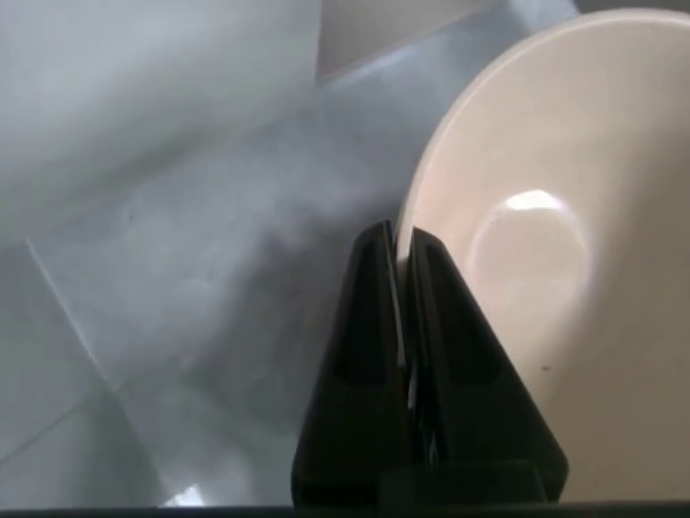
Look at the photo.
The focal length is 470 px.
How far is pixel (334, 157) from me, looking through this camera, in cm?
It's 69.5 centimeters away.
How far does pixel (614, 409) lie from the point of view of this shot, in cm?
Maybe 15.0 centimeters.
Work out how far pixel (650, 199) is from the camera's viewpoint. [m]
I'd say 0.154 meters.
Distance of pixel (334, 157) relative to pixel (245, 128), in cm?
That's roughly 16.9 centimeters.
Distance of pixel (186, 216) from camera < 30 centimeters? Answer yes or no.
no
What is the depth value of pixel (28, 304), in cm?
60.3 centimeters or so.
